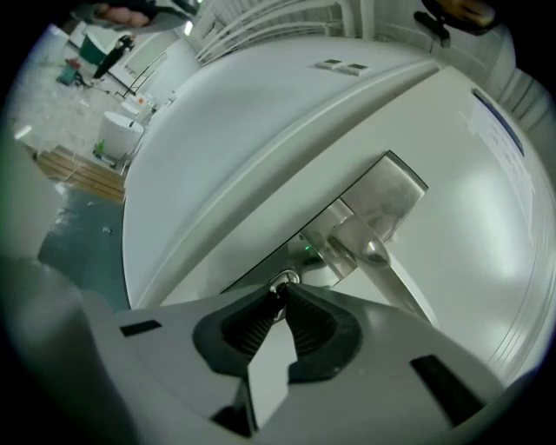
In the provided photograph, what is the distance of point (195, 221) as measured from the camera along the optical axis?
0.776 ft

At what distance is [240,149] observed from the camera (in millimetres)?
267

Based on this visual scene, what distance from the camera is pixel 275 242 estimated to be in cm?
15.0

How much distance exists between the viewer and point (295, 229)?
0.481 ft

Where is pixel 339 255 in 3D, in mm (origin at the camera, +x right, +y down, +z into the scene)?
(62, 38, 126)

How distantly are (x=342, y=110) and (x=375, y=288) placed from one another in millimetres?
284

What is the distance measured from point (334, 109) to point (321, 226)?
9.02 inches

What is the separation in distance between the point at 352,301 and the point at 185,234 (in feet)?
0.98

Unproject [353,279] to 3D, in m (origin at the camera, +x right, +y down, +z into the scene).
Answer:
(0.079, 0.064, 0.121)

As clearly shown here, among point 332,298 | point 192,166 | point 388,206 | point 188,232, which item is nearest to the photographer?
point 332,298

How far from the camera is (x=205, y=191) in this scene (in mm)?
270

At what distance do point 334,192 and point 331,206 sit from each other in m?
0.02

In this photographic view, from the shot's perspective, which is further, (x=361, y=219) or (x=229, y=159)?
(x=229, y=159)

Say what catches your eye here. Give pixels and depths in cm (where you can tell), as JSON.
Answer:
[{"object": "brushed silver lever handle", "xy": [383, 264]}, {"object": "white door", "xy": [473, 216]}, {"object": "small silver metal key", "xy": [283, 279]}, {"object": "small green light", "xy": [305, 246], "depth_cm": 13.9}]

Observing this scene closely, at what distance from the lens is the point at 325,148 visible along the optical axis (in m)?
0.18

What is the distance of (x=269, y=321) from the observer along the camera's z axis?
0.314ft

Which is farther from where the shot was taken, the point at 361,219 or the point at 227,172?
the point at 227,172

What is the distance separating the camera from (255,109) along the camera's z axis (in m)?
0.30
